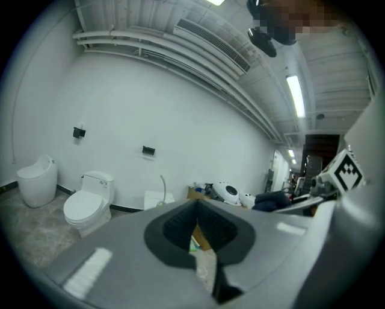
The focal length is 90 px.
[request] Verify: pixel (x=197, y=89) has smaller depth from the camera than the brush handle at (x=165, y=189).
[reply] no
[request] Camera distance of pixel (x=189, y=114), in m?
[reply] 1.52 meters, roughly.
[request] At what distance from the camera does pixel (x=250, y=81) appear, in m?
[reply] Somewhere near 1.40 meters.
